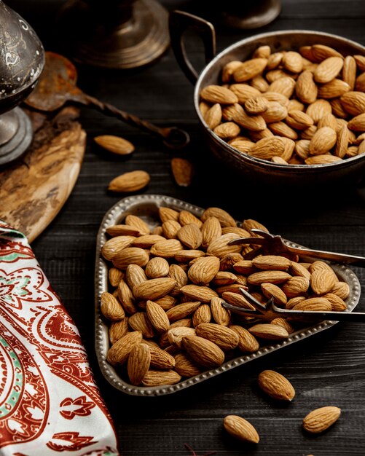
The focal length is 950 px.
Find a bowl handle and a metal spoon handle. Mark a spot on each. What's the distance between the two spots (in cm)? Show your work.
Bowl handle: pixel (178, 41), depth ≈ 60.2 cm
Metal spoon handle: pixel (163, 133), depth ≈ 61.4 cm
Offset across the image ≈ 5.7 cm
Depth offset = 61.4 - 60.2 = 1.2 cm
Total distance = √(offset across the image² + depth offset²) = √(5.7² + 1.2²) = 5.8 cm
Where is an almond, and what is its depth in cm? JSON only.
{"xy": [242, 119], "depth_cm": 56.3}
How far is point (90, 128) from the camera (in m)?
0.633
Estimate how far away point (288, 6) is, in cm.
69.4
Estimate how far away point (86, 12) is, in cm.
68.4
